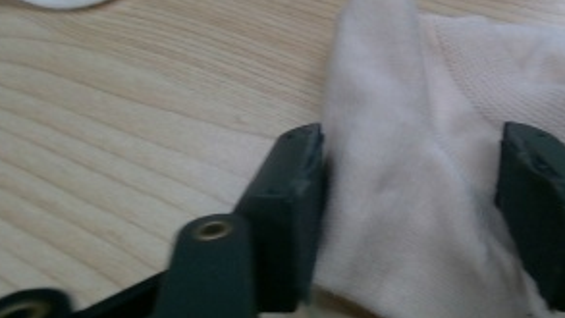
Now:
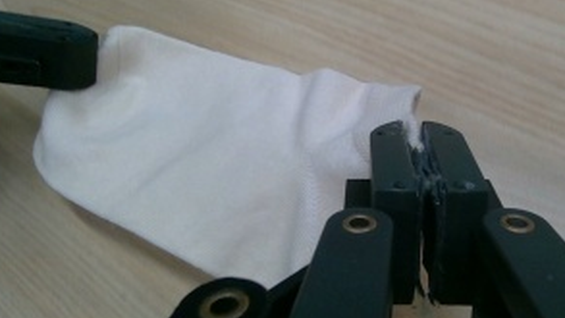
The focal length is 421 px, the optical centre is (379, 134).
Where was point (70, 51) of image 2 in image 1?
moved
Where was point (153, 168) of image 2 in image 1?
out of view
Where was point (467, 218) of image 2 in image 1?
on the gripper
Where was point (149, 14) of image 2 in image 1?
out of view
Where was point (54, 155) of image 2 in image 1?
out of view
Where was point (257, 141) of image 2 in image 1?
out of view
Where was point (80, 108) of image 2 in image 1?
out of view
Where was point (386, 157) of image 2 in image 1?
on the gripper
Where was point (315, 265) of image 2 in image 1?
on the gripper
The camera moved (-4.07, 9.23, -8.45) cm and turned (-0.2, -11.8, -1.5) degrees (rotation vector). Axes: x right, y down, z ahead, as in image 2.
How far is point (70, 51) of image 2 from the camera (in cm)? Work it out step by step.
Match in image 1: it moved, so can't triangulate
Estimated depth ≈ 16.7 cm
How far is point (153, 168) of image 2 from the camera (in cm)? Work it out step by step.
Match in image 1: out of view, so can't triangulate
Estimated depth ≈ 16.4 cm
